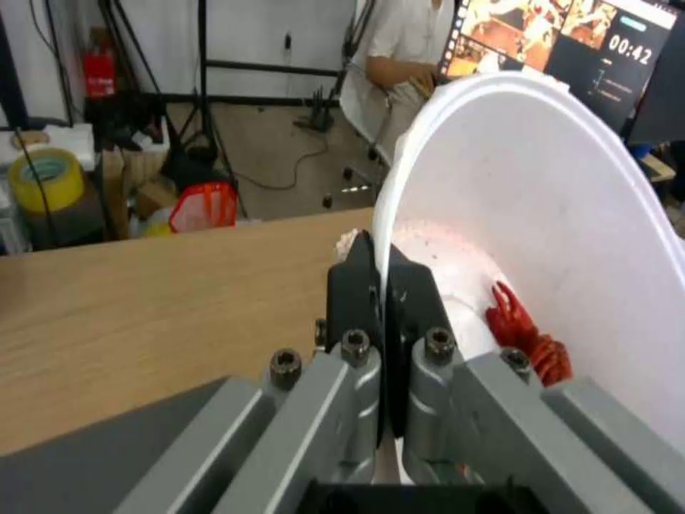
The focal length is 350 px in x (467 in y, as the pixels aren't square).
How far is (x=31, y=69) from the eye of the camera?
4.157ft

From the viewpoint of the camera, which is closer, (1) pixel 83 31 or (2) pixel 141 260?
(2) pixel 141 260

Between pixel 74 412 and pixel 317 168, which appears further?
pixel 317 168

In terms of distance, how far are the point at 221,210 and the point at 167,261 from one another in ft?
3.347

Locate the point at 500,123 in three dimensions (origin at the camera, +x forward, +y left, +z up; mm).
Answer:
(184, -86, 54)

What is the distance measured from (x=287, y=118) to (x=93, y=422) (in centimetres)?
281.5

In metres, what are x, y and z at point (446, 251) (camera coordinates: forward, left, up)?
(0.220, -0.068, 0.003)

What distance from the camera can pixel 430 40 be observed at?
1.821 m

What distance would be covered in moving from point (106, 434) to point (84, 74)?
7.261ft

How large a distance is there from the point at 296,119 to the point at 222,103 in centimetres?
61.8

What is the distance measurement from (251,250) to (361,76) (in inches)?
57.92

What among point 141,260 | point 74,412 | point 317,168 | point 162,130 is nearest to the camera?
point 74,412

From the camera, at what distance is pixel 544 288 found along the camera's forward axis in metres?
0.224

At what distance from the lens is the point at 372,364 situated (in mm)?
93

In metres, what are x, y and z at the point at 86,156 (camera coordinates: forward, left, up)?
(0.966, 0.705, 0.212)

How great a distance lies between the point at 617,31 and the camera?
3.478 ft

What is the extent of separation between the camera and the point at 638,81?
3.541 ft

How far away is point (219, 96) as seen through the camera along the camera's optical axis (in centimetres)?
277.1

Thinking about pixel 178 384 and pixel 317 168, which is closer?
pixel 178 384

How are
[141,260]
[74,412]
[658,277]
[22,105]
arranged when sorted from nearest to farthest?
[658,277], [74,412], [141,260], [22,105]

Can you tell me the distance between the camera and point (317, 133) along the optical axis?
2.985m

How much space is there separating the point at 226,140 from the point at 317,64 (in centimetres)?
98.8

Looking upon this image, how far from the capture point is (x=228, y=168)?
2.069 metres
